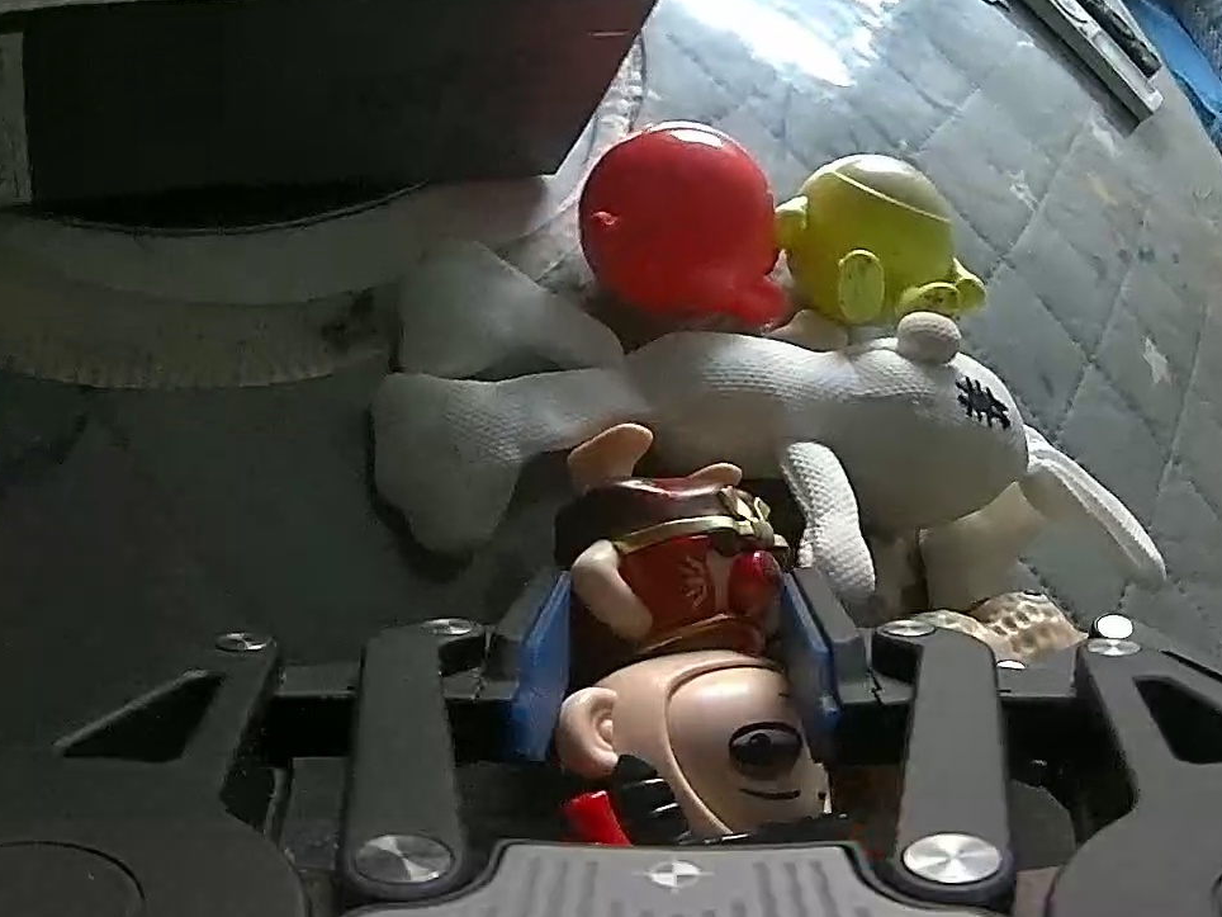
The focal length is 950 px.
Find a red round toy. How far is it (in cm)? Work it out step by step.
Position in the image: (678, 220)
Endpoints: (580, 237), (775, 220)
Span in pixels = √((775 − 580)² + (237 − 220)²) = 196 px
Actual span ≈ 4.8 cm
Depth = focal length × actual span / span in pixels = 950 × 4.8 / 196 = 23.3 cm
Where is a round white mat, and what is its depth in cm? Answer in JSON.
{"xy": [77, 320], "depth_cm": 17.6}
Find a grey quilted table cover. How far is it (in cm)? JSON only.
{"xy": [1114, 282], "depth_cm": 39.4}
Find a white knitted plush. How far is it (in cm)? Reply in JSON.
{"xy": [799, 395], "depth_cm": 21.1}
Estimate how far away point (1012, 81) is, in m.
0.45
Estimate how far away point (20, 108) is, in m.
0.16
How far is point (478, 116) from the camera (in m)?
0.23
